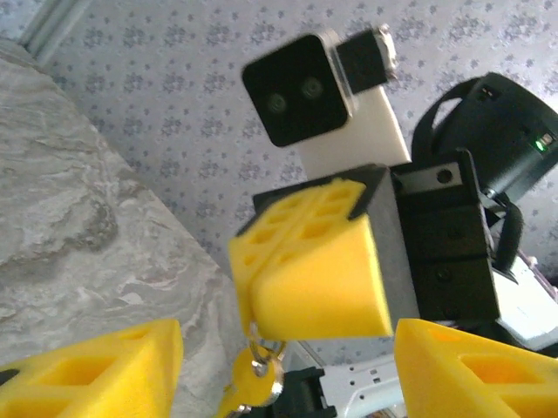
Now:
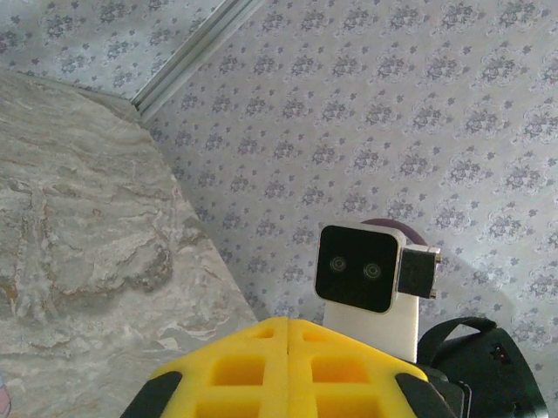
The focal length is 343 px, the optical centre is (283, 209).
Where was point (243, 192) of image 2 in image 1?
[177, 135]
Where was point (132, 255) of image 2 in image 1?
[67, 214]
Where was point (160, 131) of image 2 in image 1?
[64, 77]
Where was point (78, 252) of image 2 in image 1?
[0, 217]
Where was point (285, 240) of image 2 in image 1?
[231, 179]
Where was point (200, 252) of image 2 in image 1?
[143, 203]
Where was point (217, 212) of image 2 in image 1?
[152, 162]
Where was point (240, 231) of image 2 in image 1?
[181, 177]
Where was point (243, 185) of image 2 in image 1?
[176, 128]
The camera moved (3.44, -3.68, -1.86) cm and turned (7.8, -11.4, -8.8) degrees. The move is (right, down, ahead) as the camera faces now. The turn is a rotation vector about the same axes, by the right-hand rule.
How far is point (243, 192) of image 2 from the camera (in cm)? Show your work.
Same point in image 1: (177, 135)
Lens distortion: small
With the camera's turn undone = (177, 135) rotated by (-7.8, 11.4, 8.8) degrees = (258, 175)
Shift in y = 175 - 192 = -17 px
Pixels from centre = 175 - 209 = -34 px
Depth = (focal length · move down - pixels from centre · move ahead) / shift = (343 · (-3.68) - (-34) · (-1.86)) / (-17) = (-1262.24 - 63.24) / (-17) = -1325.48 / (-17) = 78.0 cm
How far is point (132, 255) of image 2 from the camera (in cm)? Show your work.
Same point in image 1: (67, 214)
Lens distortion: small
With the camera's turn undone = (67, 214) rotated by (-7.8, 11.4, 8.8) degrees = (150, 233)
Shift in y = 233 - 255 = -22 px
Pixels from centre = 233 - 209 = 24 px
Depth = (focal length · move down - pixels from centre · move ahead) / shift = (343 · (-3.68) - 24 · (-1.86)) / (-22) = (-1262.24 - (-44.64)) / (-22) = -1217.6 / (-22) = 55.3 cm
